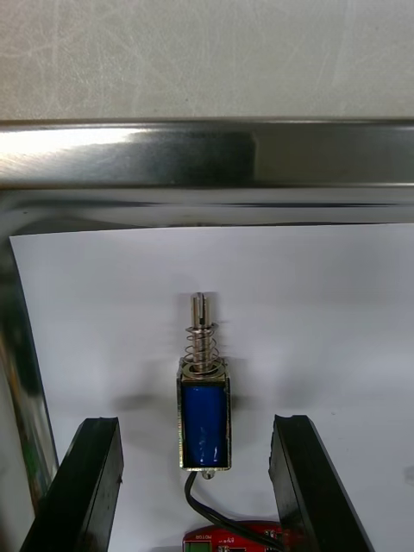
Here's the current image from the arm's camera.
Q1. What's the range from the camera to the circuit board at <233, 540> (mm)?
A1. Around 129 millimeters.

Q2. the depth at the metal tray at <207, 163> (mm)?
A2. Around 63 millimeters.

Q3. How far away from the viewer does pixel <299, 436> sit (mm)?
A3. Around 90 millimeters.

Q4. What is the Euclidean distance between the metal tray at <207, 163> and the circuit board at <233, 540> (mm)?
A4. Around 141 millimeters.

